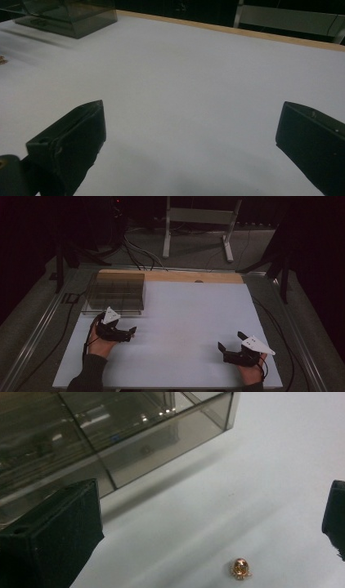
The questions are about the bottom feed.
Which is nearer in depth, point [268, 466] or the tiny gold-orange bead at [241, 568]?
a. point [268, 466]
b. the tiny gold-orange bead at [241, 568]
b.
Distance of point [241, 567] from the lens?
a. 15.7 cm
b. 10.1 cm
a.
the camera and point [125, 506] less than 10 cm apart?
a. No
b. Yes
a.
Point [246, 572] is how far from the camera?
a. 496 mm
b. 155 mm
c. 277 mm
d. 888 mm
b.
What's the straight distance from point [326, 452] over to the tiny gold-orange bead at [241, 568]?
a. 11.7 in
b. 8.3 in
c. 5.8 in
c.
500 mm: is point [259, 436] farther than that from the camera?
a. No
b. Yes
a.
